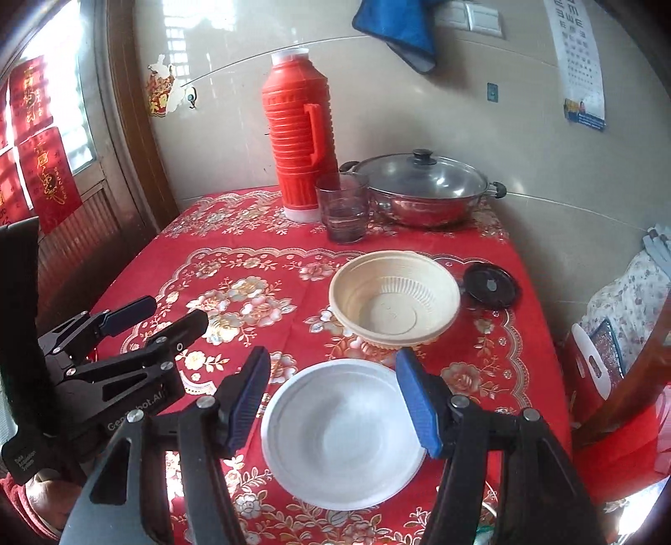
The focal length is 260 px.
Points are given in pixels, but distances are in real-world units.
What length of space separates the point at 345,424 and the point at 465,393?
0.405ft

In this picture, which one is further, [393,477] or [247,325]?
[247,325]

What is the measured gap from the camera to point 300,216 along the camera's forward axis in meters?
0.495

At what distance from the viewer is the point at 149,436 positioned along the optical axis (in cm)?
5.7

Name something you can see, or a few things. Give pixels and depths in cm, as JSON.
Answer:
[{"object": "white bowl", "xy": [342, 432], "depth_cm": 20.9}]

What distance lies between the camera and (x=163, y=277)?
42.9cm

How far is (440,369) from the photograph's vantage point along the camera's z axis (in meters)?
0.245

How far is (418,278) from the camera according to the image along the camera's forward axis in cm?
31.8

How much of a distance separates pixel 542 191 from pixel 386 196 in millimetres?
514

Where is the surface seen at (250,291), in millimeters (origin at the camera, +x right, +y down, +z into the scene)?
(-122, 12, 370)

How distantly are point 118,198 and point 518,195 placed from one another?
1.197 metres

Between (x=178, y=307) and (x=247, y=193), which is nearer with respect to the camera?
(x=178, y=307)

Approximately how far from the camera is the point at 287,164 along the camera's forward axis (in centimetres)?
43.1

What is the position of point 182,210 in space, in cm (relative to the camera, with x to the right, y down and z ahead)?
(-56.0, -27.2, 81.7)

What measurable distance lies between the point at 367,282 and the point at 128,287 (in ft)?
1.602

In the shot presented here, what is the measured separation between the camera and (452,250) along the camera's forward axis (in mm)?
383

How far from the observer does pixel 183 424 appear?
2.47 inches
